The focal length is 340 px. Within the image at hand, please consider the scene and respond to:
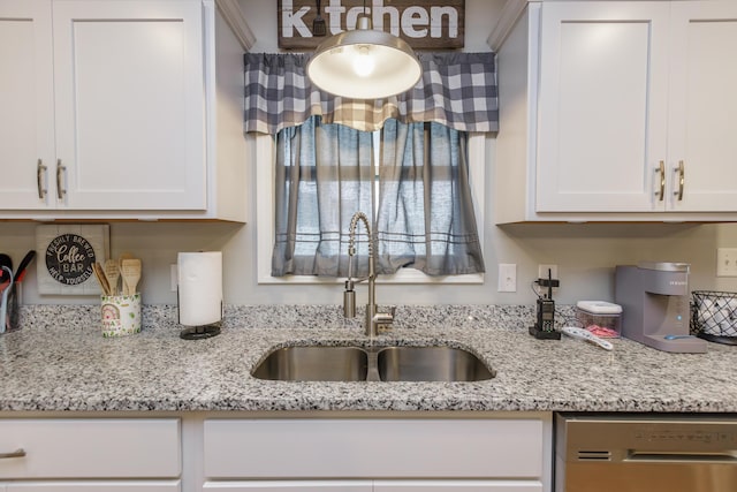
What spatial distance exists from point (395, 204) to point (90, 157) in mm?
1094

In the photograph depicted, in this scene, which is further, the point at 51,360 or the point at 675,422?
the point at 51,360

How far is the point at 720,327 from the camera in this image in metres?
1.30

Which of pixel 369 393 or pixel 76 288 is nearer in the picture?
pixel 369 393

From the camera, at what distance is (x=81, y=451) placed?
2.75 feet

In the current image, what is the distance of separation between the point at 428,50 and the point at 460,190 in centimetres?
62

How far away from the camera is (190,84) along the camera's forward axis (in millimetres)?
1115

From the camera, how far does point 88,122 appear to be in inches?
43.9

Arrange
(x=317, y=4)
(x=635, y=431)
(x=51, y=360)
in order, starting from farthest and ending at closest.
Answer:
1. (x=317, y=4)
2. (x=51, y=360)
3. (x=635, y=431)

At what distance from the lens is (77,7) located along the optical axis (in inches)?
43.3

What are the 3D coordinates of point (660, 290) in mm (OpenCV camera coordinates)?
(1020, 157, 1187)

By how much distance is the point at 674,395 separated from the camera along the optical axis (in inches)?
32.8

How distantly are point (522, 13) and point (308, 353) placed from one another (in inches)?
57.2

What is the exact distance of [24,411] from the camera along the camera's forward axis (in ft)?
2.74

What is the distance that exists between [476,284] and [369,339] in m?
0.53

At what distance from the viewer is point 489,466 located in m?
0.86

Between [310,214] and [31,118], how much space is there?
3.17ft

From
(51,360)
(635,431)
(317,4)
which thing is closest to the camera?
(635,431)

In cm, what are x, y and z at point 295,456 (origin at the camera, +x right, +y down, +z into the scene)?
(-18, 53, 85)

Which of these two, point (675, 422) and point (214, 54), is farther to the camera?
point (214, 54)

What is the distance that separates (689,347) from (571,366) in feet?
1.57

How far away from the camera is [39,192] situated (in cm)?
111

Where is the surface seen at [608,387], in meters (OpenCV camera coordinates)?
(0.62, 0.36, 0.87)
